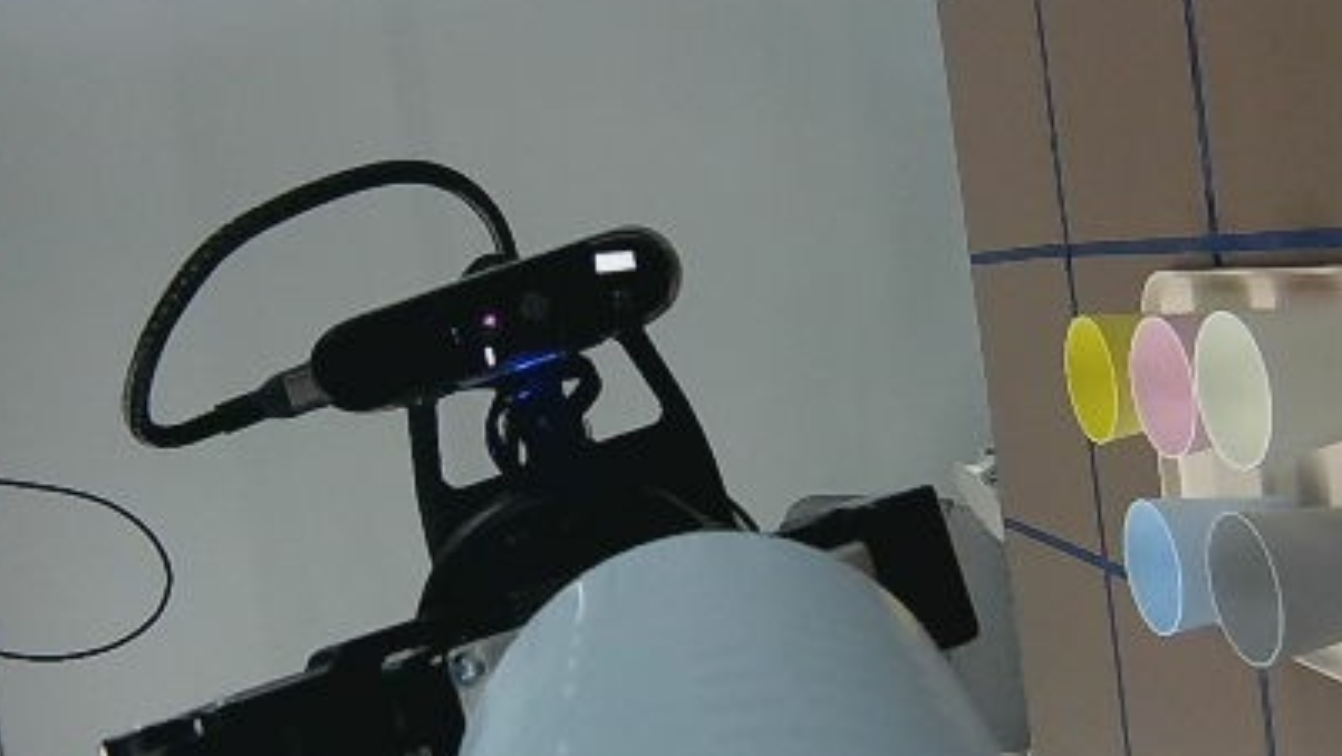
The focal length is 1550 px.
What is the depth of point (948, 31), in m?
1.356
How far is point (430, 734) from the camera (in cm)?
27.9
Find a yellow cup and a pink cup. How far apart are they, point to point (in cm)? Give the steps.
Yellow cup: at (1099, 339), depth ≈ 91.4 cm
Pink cup: at (1159, 362), depth ≈ 82.3 cm
Offset in the image plane ≈ 1.7 cm
Depth offset = 91.4 − 82.3 = 9.1 cm
Distance = √(offset in the image plane² + depth offset²) = √(1.7² + 9.1²) = 9.3 cm
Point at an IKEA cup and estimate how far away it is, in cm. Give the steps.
Location: (1306, 580)
Opposite edges: (1301, 511), (1340, 639)
Span in the image = √((1340 − 1301)² + (639 − 511)²) = 134 px
True span ≈ 6.3 cm
Depth = focal length × true span / span in the image = 1550 × 6.3 / 134 = 72.9 cm
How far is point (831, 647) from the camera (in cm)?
15.8
